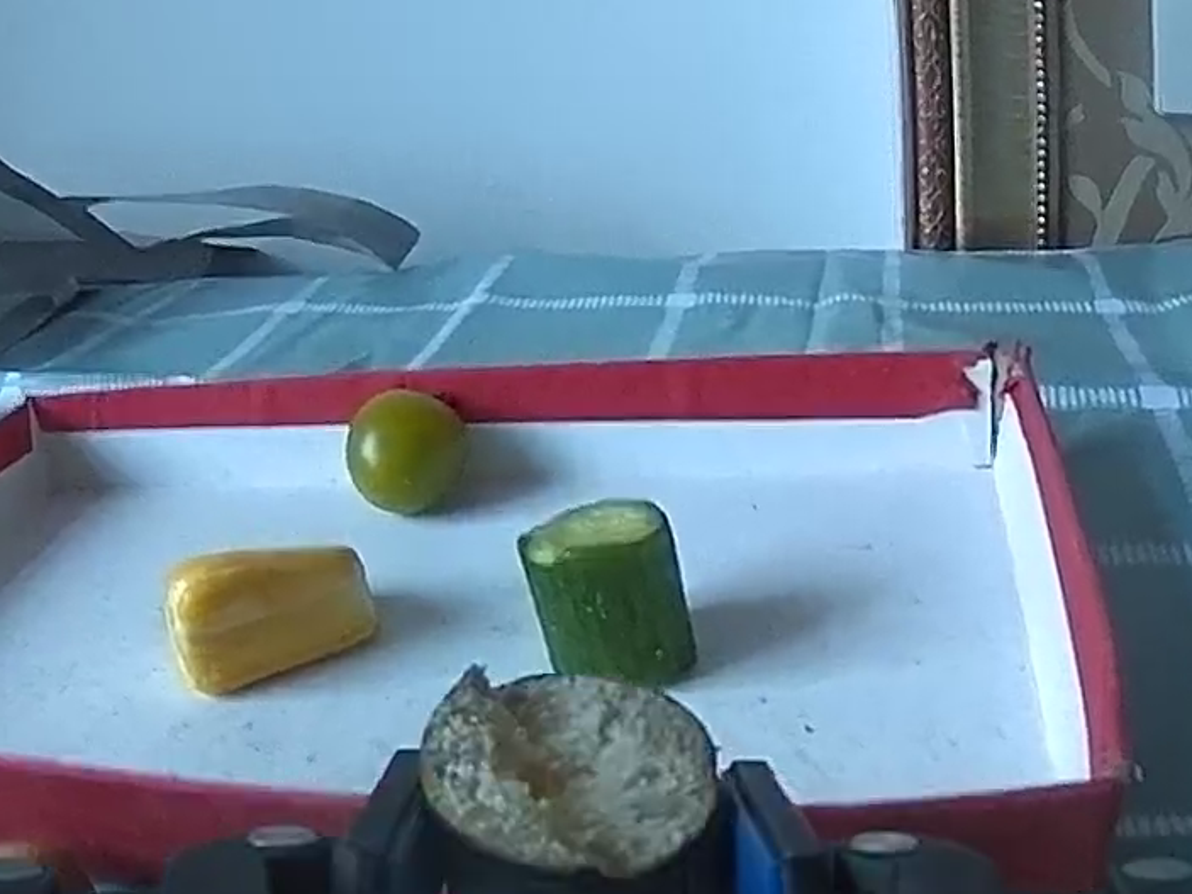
<question>Moving sideways, through which edge could the green tomato at (407, 452) leave the frame only after the longer trip: left or right?</question>
<answer>Right</answer>
<question>If the cucumber chunk were shoved sideways into the green tomato at (407, 452), which side of the cucumber chunk would take the hit, right or left, as the camera sees it?</question>
<answer>Left</answer>
